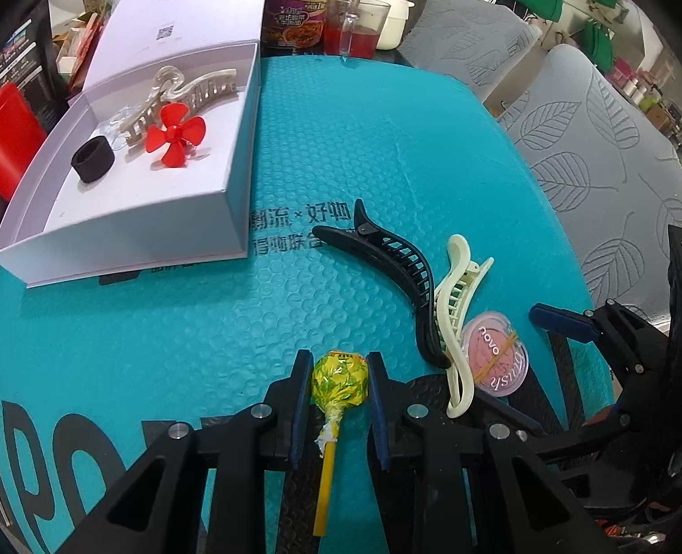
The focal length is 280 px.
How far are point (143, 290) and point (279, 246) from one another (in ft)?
0.302

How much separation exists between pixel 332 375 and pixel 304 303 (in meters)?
0.058

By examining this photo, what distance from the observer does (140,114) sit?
158 millimetres

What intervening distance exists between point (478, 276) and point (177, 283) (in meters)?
0.184

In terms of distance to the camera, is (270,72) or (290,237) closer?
(290,237)

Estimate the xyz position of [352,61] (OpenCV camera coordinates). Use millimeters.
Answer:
(17, -280, 274)

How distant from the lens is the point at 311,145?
204 mm

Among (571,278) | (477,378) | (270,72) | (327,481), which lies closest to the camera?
(327,481)

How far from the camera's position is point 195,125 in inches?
6.42

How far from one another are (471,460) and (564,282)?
21.6 centimetres

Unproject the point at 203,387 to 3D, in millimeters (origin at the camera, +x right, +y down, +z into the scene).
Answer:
(-73, 58, 123)

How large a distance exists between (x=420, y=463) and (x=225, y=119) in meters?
0.276

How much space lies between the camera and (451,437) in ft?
0.206

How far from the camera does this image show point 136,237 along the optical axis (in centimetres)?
11.6

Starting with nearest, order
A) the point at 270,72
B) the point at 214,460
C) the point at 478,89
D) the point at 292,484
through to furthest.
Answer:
the point at 214,460 < the point at 292,484 < the point at 270,72 < the point at 478,89

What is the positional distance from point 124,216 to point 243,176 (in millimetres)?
76

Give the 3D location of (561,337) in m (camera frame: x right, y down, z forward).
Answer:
(0.182, 0.048, 0.167)

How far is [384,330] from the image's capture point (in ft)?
0.498

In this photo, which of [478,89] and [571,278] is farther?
[478,89]

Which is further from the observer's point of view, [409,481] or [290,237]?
[290,237]

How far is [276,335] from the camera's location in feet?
0.465

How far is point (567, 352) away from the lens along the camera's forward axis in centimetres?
16.2

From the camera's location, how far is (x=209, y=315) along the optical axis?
0.458ft
